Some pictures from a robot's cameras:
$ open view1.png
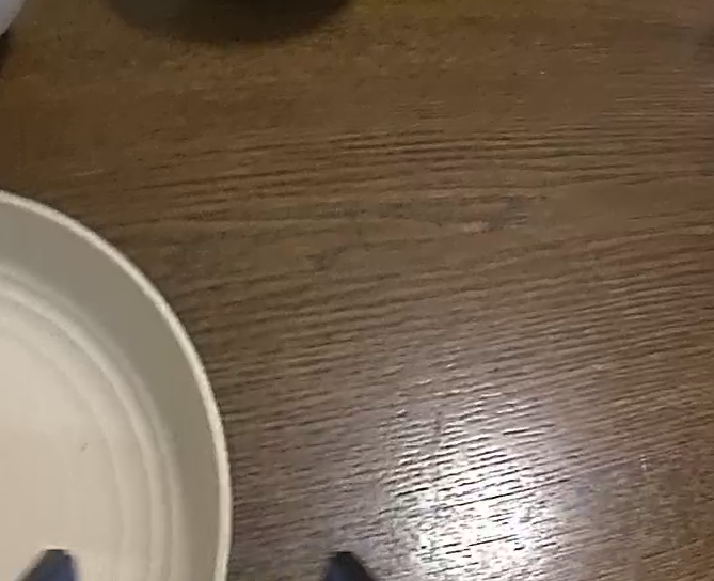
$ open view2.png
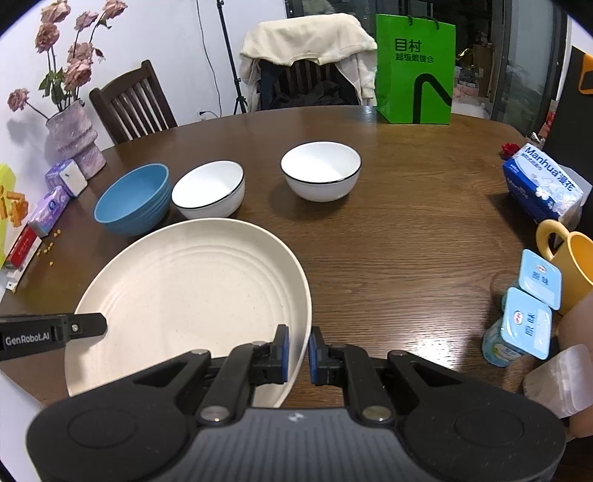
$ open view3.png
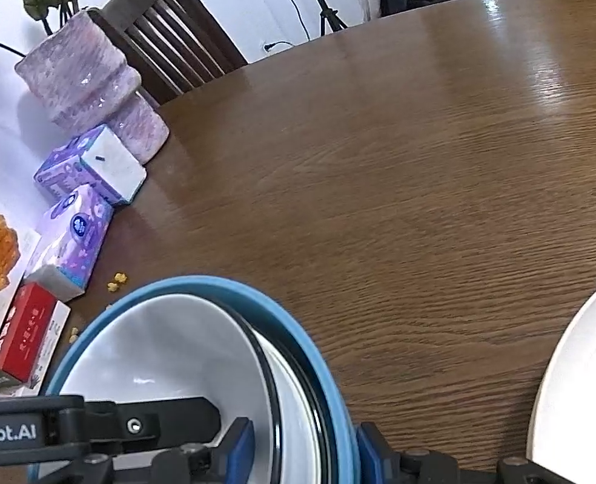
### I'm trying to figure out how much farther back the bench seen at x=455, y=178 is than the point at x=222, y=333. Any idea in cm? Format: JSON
{"estimate_cm": 20.0}

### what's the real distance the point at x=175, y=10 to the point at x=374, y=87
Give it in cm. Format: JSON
{"estimate_cm": 75.5}

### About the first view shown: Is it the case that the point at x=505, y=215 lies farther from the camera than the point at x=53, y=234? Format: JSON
{"estimate": true}

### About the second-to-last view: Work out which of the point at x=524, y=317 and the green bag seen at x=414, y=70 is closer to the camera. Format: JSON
{"estimate": "point at x=524, y=317"}

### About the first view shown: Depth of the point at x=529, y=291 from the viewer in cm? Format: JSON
{"estimate_cm": 26.6}

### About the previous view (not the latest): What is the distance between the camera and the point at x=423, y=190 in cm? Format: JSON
{"estimate_cm": 40.4}

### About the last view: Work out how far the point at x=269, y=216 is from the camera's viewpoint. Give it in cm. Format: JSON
{"estimate_cm": 40.6}

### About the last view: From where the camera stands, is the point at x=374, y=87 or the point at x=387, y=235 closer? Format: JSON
{"estimate": "point at x=387, y=235"}

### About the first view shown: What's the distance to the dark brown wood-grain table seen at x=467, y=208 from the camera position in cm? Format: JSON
{"estimate_cm": 28.4}

